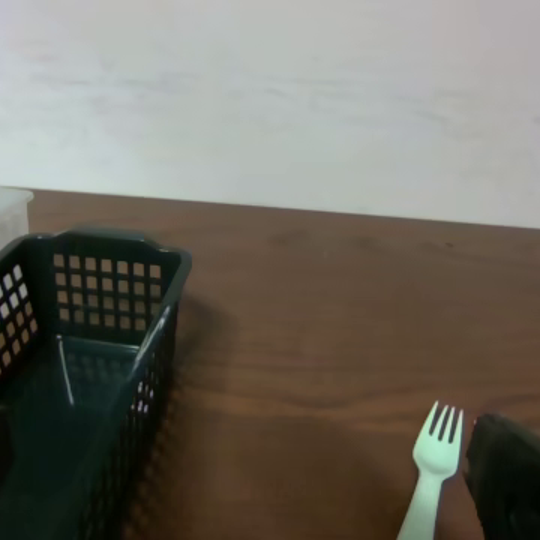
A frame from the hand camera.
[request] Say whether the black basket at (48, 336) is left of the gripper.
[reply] yes
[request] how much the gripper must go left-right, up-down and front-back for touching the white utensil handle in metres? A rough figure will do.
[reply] right: 0.10m, then down: 0.16m, then forward: 0.11m
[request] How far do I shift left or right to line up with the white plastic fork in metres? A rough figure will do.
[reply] right: 0.13m
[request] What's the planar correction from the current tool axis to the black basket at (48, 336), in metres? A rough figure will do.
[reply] left: 0.15m, then down: 0.13m
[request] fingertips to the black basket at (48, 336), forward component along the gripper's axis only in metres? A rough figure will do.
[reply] approx. 0.25m
